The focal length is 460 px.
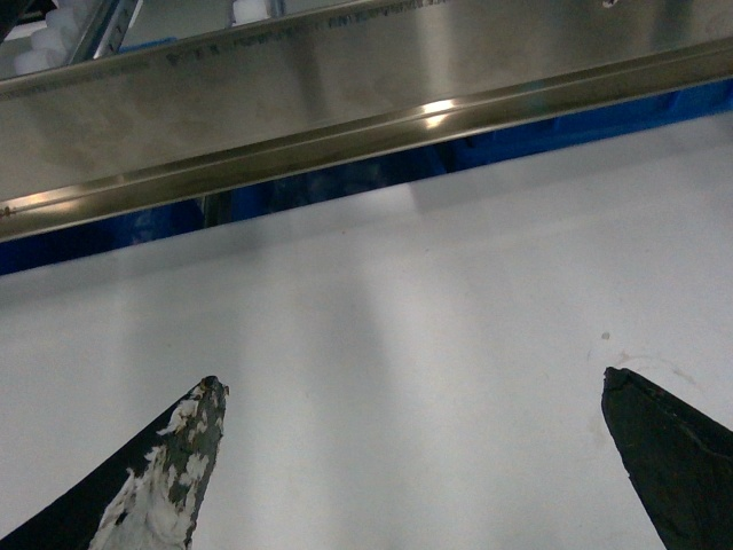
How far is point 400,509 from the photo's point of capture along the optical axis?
27.9 cm

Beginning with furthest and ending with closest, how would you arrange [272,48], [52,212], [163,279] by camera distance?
1. [163,279]
2. [52,212]
3. [272,48]

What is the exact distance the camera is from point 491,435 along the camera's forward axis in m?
0.295

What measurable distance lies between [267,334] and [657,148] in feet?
1.207

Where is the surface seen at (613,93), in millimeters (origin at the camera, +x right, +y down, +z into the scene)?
(161, -131, 313)

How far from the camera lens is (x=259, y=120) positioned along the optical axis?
0.274 m

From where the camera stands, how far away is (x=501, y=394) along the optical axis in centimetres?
30.8

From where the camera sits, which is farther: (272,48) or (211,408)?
(272,48)

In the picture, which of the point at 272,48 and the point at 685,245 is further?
the point at 685,245

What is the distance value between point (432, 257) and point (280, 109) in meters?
0.162

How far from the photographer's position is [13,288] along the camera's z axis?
390 mm

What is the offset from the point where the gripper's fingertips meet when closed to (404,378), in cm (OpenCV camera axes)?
(1.0, 4.3, 22.0)

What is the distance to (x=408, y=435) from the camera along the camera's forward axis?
0.300 m

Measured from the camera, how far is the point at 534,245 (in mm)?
363

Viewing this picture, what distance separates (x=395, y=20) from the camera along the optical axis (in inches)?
9.56

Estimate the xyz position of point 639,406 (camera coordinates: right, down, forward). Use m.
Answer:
(0.052, 0.024, 0.091)

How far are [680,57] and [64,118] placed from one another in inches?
14.96

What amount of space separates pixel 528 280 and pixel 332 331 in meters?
0.153

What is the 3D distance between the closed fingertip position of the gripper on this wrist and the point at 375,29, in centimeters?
21.5

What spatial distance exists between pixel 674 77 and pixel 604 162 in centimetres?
9.4

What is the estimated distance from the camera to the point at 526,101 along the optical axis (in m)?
0.306

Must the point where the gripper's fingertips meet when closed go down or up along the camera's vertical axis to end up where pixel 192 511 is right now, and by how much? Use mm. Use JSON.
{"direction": "down", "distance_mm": 20}

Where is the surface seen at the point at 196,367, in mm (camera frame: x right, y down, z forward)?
(-134, 61, 340)

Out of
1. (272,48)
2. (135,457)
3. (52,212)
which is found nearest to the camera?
(135,457)

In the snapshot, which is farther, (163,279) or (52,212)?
(163,279)

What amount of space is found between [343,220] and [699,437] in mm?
336

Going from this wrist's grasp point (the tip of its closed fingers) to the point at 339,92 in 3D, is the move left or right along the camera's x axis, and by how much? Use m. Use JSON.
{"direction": "left", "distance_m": 0.031}
